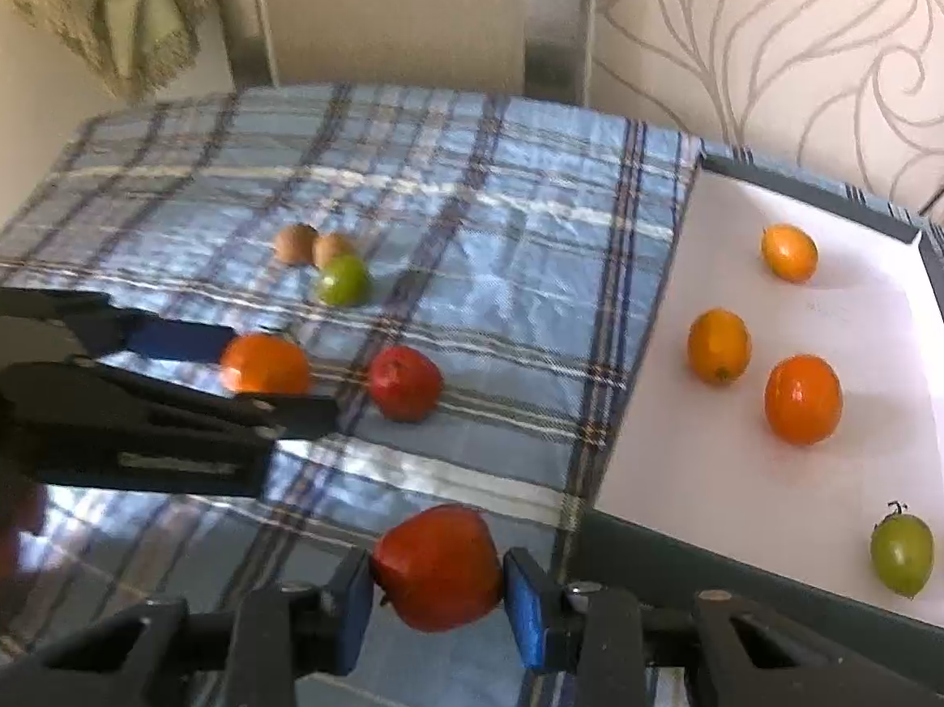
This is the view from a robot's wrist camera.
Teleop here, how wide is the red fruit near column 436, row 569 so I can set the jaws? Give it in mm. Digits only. 26
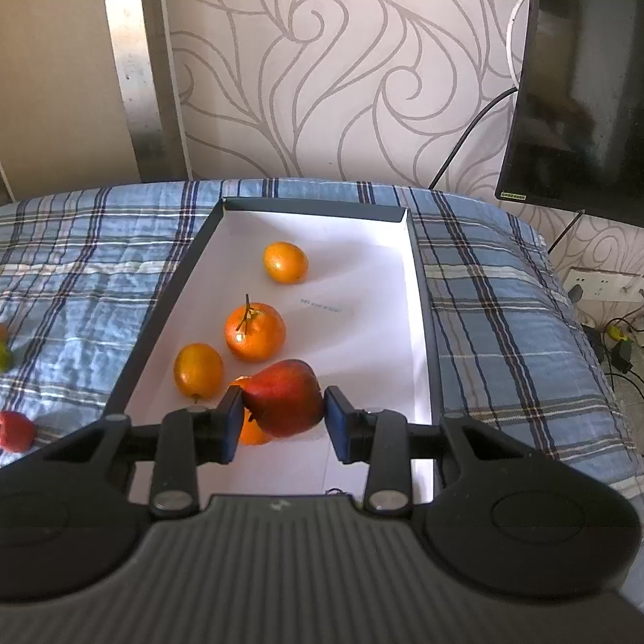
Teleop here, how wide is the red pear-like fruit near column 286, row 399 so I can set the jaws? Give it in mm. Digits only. 27
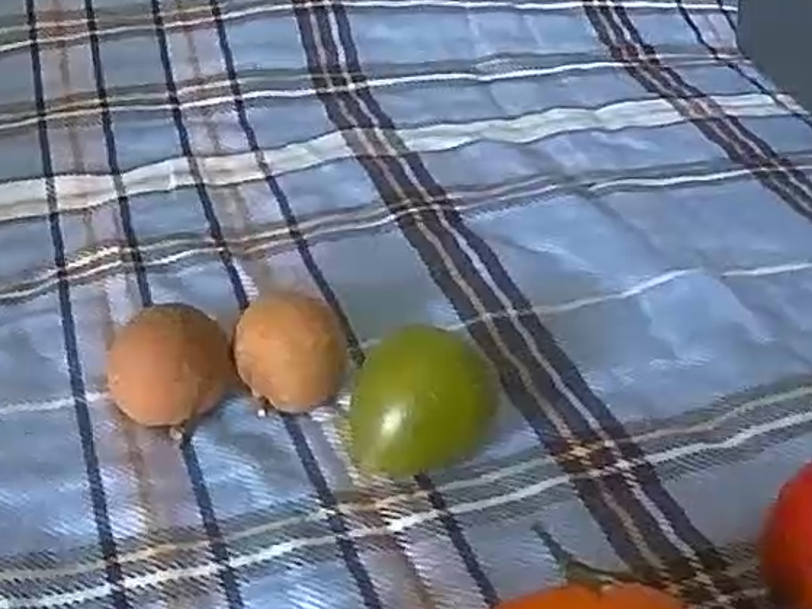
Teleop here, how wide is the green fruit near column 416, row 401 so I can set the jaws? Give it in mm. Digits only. 31
